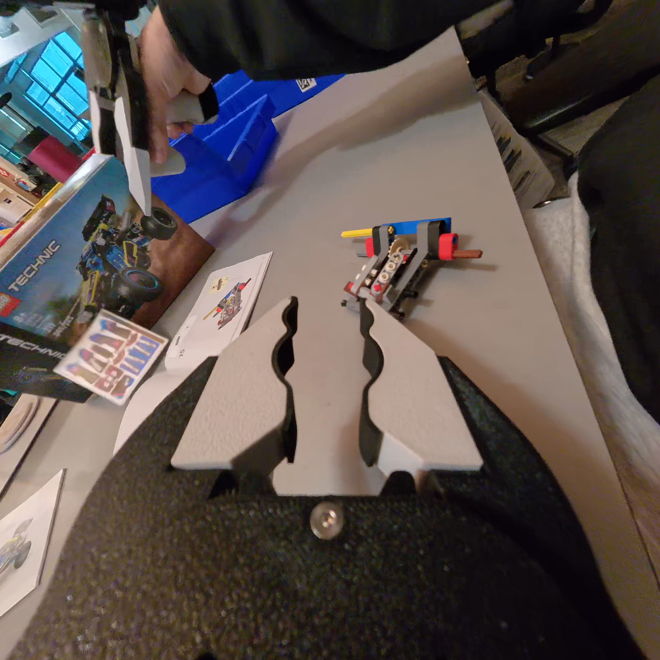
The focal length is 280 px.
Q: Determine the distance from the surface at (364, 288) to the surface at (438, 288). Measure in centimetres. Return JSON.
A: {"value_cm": 4.7}
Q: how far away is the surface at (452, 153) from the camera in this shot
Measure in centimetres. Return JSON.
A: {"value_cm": 23.8}
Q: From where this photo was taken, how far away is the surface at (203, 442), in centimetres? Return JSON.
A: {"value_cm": 6.7}
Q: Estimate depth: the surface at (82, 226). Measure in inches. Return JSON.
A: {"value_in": 11.1}
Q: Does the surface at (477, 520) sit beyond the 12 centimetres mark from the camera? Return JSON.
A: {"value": false}
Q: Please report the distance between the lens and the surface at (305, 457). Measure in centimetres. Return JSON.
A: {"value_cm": 16.7}
